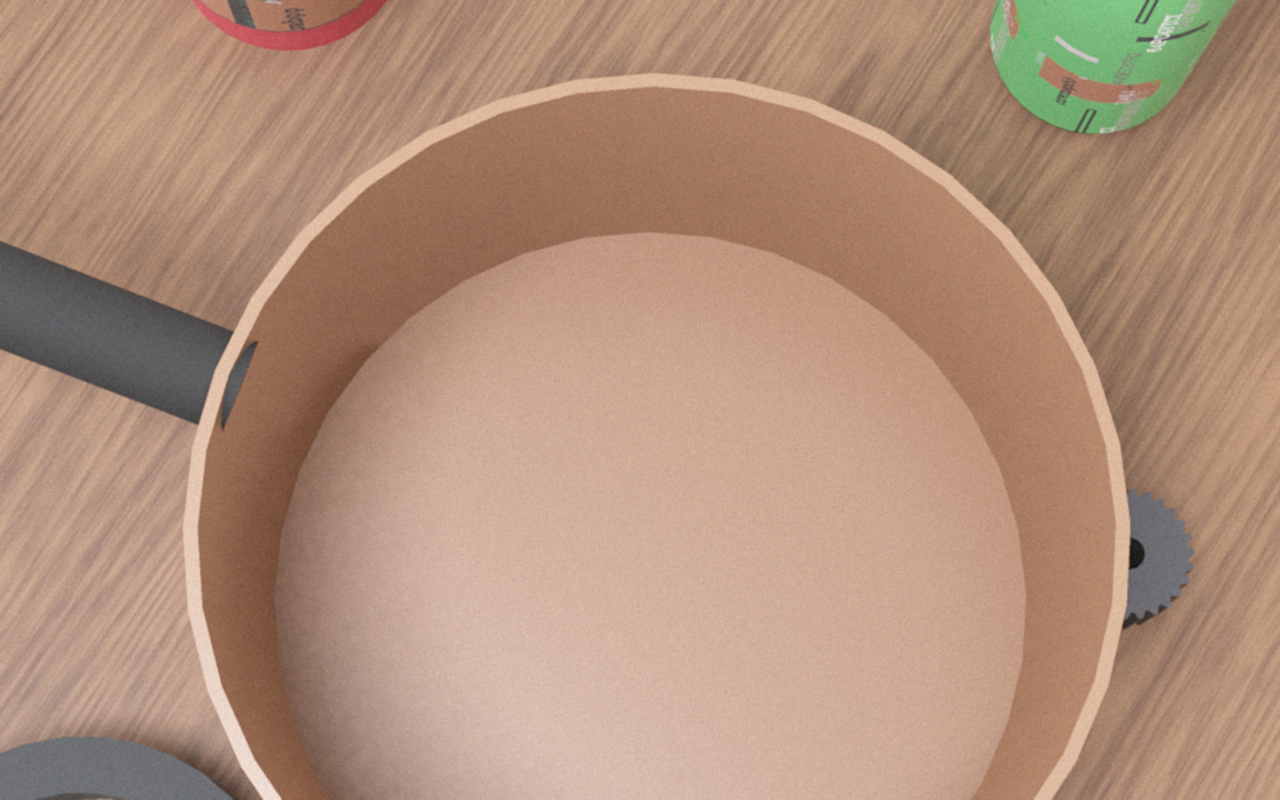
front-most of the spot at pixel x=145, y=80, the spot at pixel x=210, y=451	the spot at pixel x=210, y=451
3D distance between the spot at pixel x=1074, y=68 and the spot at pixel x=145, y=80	0.240 m
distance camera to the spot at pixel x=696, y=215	0.699 m
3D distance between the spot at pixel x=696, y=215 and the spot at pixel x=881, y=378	0.063 m
